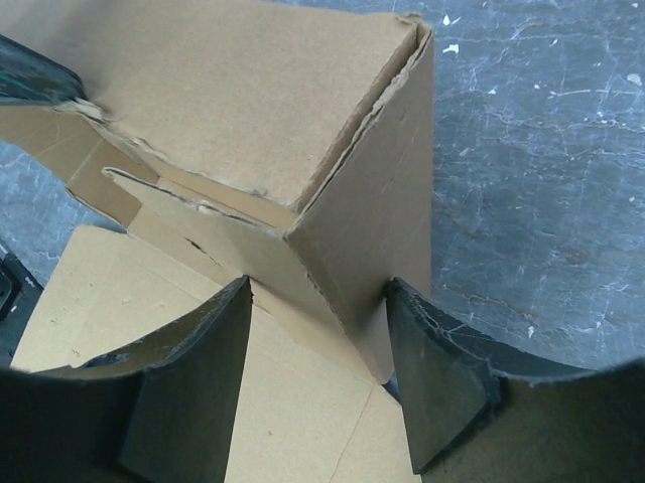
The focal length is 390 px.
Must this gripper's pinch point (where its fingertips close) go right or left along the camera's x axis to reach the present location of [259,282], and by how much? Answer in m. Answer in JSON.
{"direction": "left", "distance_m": 0.022}

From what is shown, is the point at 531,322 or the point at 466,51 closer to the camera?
the point at 531,322

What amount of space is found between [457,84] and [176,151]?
23.0 centimetres

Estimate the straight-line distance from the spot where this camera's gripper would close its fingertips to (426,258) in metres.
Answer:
0.065

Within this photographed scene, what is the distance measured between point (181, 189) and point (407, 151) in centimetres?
6.8

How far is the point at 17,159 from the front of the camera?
0.451m

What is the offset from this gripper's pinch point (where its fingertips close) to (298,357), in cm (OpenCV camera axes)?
(-1.4, 6.2, 11.8)

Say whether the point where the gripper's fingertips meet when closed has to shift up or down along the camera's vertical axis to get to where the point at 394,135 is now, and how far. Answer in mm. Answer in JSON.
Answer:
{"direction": "up", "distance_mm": 45}

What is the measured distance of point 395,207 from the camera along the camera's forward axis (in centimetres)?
12.3

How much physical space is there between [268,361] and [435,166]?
0.177 meters

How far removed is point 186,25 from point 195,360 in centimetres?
10.2

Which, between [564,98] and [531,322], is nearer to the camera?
[531,322]

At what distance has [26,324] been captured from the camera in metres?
0.380

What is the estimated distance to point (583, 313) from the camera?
213 mm

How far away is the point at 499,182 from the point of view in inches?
9.66

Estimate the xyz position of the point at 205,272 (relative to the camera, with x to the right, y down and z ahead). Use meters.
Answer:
(-0.092, 0.023, 0.309)

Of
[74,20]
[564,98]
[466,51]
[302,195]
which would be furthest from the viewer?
[466,51]

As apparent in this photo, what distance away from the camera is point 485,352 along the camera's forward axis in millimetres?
79

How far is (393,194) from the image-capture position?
118mm

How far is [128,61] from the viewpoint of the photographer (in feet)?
0.406

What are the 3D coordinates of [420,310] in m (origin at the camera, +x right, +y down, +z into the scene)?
(0.027, 0.019, 0.108)

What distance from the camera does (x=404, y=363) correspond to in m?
0.118

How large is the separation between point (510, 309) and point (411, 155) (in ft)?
0.501

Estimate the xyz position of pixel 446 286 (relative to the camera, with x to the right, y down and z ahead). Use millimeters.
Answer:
(77, 27, 243)

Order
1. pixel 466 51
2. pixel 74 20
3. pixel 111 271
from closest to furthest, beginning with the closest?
pixel 74 20 < pixel 466 51 < pixel 111 271

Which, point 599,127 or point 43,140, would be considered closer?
point 599,127

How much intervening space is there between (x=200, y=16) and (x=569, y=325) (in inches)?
9.02
